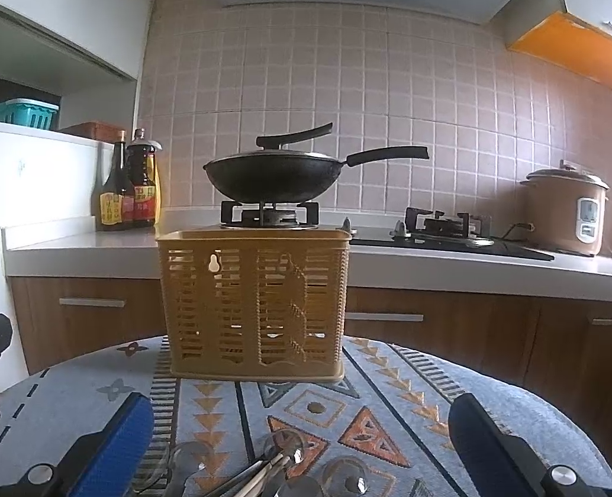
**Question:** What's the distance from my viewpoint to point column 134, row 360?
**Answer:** That's 38.0 cm.

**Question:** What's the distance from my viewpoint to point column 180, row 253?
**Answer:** That's 32.8 cm.

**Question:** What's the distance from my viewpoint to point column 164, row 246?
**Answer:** That's 32.7 cm.

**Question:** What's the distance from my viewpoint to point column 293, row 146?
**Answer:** That's 107.8 cm.

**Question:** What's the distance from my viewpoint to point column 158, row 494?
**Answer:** That's 18.6 cm.

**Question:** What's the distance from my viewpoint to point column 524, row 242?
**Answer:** That's 93.4 cm.

